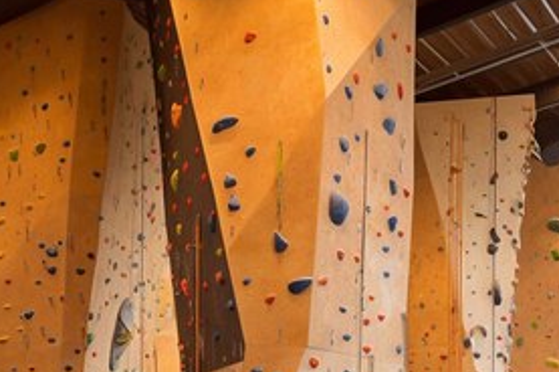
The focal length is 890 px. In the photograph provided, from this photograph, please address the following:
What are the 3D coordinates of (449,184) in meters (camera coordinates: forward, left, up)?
(10.45, -1.92, 0.00)

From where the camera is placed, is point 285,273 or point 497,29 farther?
point 497,29

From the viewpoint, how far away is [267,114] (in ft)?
20.7

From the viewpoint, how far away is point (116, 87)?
8454 millimetres

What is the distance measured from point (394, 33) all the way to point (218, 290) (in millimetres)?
2546

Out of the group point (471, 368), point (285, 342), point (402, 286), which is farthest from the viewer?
point (471, 368)

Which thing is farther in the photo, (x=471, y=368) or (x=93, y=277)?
(x=471, y=368)

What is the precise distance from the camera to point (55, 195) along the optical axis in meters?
8.12

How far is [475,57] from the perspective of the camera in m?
10.5

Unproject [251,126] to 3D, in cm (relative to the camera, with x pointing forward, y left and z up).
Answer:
(634, 20, 42)

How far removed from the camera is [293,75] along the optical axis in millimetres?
6279

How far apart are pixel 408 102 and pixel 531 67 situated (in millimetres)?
4548

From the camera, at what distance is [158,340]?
10201 millimetres

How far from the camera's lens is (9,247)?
823 centimetres

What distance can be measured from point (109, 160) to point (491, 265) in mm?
4695

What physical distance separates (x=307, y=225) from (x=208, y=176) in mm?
838

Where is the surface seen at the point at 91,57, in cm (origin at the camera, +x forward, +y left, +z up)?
(828, 175, 119)

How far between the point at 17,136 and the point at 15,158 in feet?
0.72

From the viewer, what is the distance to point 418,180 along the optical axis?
10.6 meters

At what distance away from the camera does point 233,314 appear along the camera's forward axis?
6.18 metres

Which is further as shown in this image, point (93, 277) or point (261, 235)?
point (93, 277)

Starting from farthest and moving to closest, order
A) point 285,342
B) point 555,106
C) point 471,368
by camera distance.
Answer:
1. point 555,106
2. point 471,368
3. point 285,342

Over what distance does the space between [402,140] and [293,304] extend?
1.87 m
